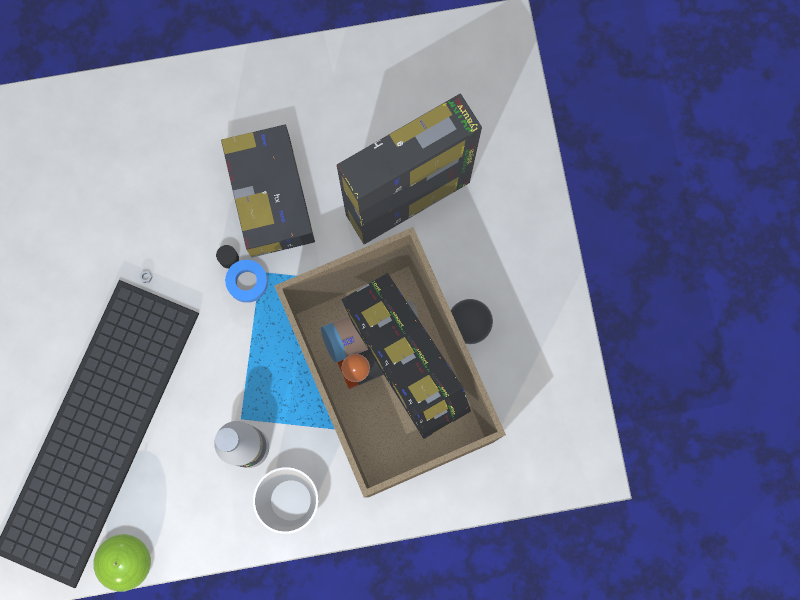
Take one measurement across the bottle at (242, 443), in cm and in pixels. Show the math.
Real span ≈ 5.7 cm
Opposite edges: (232, 464), (251, 426)
Span in pixels = √((251 - 232)² + (464 - 426)²) = 42 px
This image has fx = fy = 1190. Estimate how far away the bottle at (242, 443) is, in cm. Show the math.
Depth = focal length · real span / span in pixels = 1190 · 5.7 / 42 = 161.5 cm
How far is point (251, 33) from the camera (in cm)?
257.7
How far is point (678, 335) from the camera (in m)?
2.47
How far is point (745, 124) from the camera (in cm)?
254.4
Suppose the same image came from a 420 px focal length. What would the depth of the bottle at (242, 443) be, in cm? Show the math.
Depth = focal length · real span / span in pixels = 420 · 5.7 / 42 = 57.0 cm
